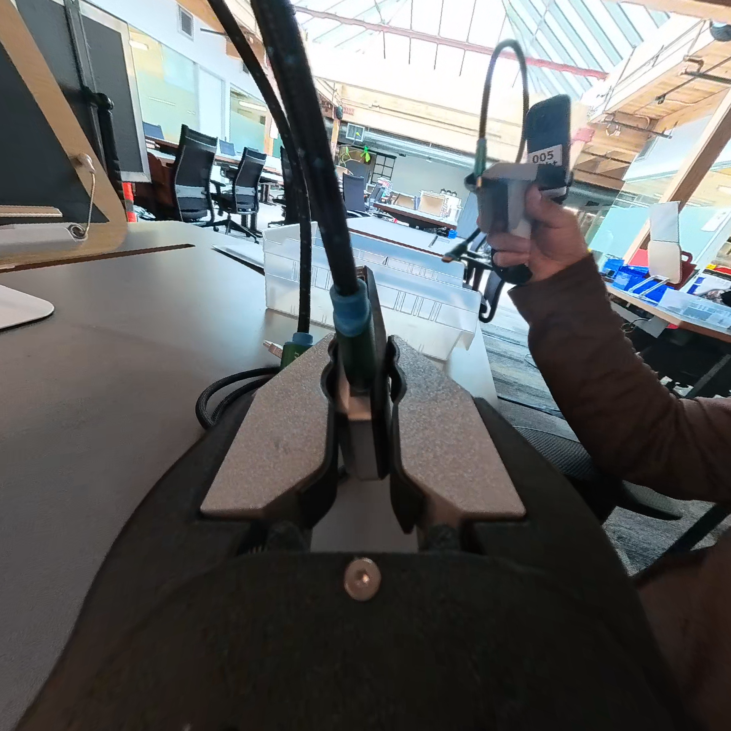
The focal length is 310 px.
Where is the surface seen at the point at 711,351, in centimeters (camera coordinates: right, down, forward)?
(180.6, -7.1, 160.1)

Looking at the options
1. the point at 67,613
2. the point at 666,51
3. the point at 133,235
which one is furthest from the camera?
the point at 666,51

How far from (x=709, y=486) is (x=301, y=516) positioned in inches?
17.81

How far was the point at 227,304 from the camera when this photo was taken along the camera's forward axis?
1.359 ft

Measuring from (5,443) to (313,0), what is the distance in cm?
755.4

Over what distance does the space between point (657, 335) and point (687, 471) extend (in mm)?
1850

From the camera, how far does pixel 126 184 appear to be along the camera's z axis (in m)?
1.421

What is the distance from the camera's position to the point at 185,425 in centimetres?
22.4

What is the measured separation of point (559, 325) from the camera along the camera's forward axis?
14.52 inches

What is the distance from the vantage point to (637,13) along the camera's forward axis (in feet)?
12.347

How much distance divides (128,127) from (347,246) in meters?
1.012

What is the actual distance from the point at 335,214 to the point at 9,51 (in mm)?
384

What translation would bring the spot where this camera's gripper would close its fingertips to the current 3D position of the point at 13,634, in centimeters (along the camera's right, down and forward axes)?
(-13.6, 11.9, -3.4)

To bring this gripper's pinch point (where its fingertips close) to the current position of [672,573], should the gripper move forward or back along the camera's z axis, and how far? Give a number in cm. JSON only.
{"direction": "forward", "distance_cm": 11.1}

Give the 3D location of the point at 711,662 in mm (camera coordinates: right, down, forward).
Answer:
(225, 193, 199)

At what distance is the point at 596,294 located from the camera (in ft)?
1.165

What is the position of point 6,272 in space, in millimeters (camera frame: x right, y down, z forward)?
(-411, -106, 351)

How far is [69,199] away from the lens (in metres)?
0.258

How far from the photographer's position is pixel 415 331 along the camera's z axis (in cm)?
40.4

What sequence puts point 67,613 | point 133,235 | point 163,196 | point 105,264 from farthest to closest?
point 163,196 → point 133,235 → point 105,264 → point 67,613

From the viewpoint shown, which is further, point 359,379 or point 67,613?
point 67,613

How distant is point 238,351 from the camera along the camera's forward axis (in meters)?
0.323

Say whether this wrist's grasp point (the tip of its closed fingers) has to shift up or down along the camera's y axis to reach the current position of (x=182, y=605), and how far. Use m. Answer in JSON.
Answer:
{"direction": "down", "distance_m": 0.052}

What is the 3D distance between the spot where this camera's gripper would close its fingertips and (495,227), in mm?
300

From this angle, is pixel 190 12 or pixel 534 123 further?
pixel 190 12

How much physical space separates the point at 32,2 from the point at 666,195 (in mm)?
4812

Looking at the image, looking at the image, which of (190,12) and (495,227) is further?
(190,12)
